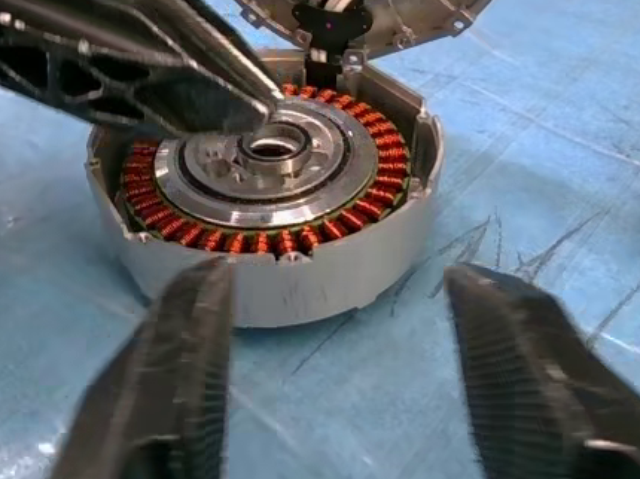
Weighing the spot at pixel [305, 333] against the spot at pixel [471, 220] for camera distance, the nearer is the spot at pixel [305, 333].
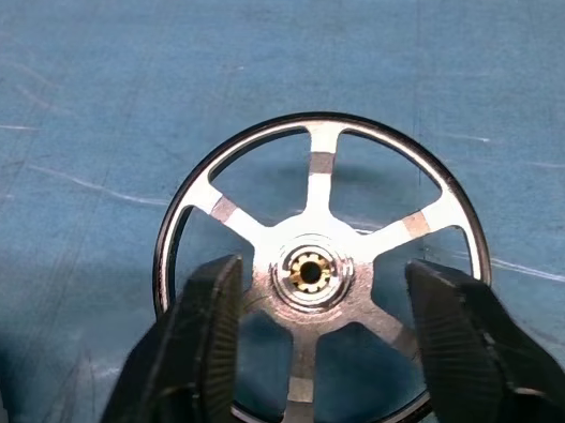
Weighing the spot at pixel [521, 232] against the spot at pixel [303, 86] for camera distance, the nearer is the spot at pixel [521, 232].
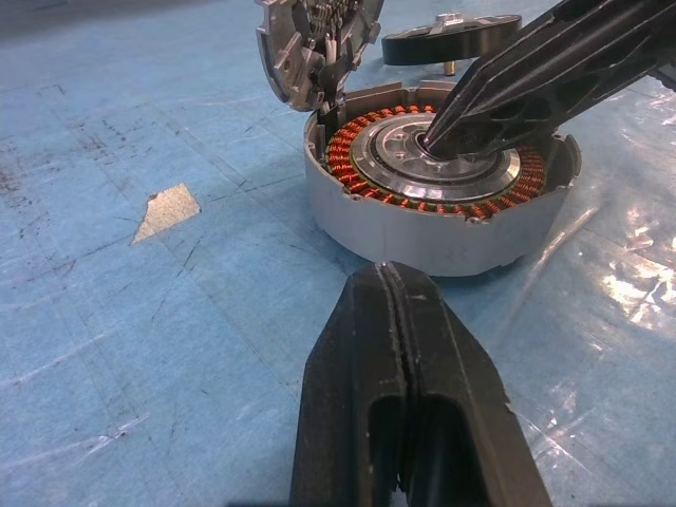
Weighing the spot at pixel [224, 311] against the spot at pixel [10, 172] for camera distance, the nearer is the spot at pixel [224, 311].
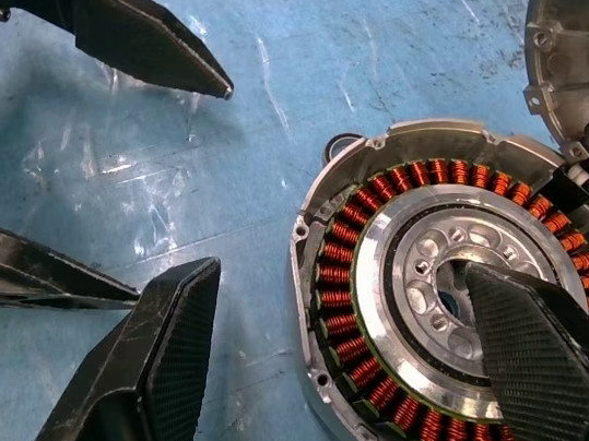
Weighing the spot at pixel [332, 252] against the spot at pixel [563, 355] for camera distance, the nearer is the spot at pixel [563, 355].
